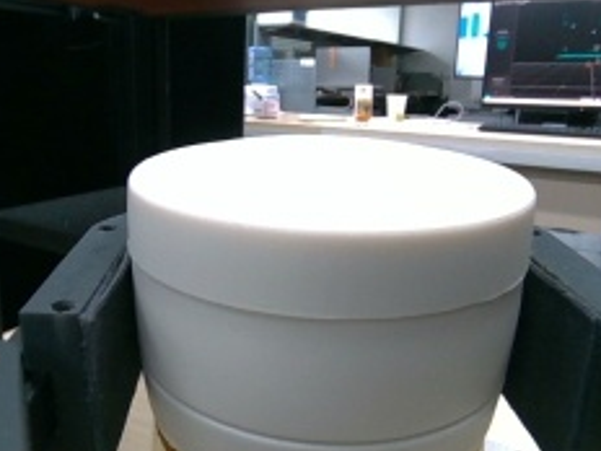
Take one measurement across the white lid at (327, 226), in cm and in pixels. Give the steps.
True span ≈ 5.3 cm
Opposite edges: (130, 226), (529, 226)
Span in the image = 529 - 130 = 399 px
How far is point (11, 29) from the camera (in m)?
1.321
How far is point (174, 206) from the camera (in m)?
0.070
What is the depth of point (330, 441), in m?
0.070
